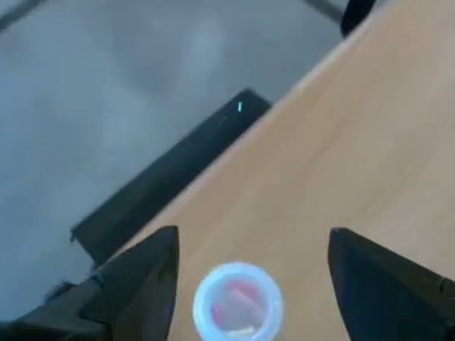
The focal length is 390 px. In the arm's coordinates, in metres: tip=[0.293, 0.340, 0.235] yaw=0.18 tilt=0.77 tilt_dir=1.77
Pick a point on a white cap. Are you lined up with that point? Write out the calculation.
White cap: pixel (238, 297)
Spot straight below the gripper: (251, 295)
Gap right in the picture: about -0.006 m
Gap up in the picture: about -0.001 m
Picture right, in the arm's axes = (cos(yaw), sin(yaw)) = (cos(0.18), sin(0.18)) = (0.984, 0.179)
Picture up, in the arm's axes = (-sin(yaw), cos(yaw)) = (-0.179, 0.984)
Move = gap right * picture right + gap up * picture up = -0.006 * (0.984, 0.179) + (-0.001) * (-0.179, 0.984) = (-0.006, -0.002) m
New position = tip + move = (0.293, 0.340) + (-0.006, -0.002) = (0.287, 0.338) m
Distance to move = sqrt((-0.006)^2 + (-0.002)^2) = 0.006 m
Lined up (within 0.02 m)? 0.006 < 0.02, so yes
